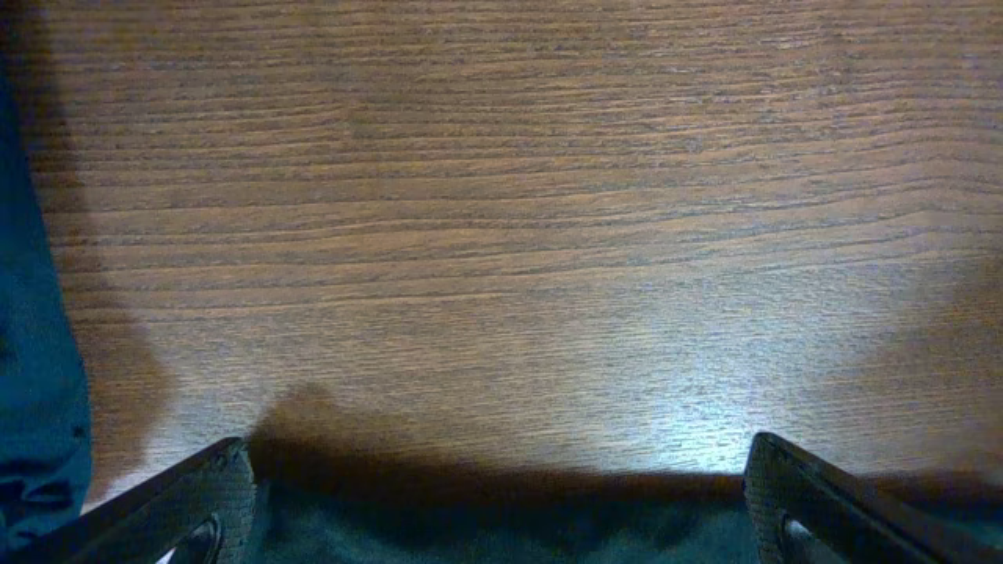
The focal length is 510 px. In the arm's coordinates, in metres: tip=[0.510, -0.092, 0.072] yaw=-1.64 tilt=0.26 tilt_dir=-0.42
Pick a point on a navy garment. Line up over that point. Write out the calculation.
Navy garment: pixel (43, 381)
Where the gripper would land: (478, 334)
Error right in the picture ≈ -0.127 m
Error up in the picture ≈ -0.007 m
Picture right, in the arm's axes = (cos(yaw), sin(yaw)) = (cos(-1.64), sin(-1.64)) = (-0.069, -0.998)
Picture up, in the arm's axes = (-sin(yaw), cos(yaw)) = (0.998, -0.069)
Move = error right * picture right + error up * picture up = -0.127 * (-0.069, -0.998) + (-0.007) * (0.998, -0.069) = (0.002, 0.127) m
New position = tip + move = (0.510, -0.092) + (0.002, 0.127) = (0.512, 0.035) m
Length of the move = sqrt(0.002^2 + 0.127^2) = 0.127 m
Lined up before moving (within 0.02 m)? 0.127 >= 0.02, so no
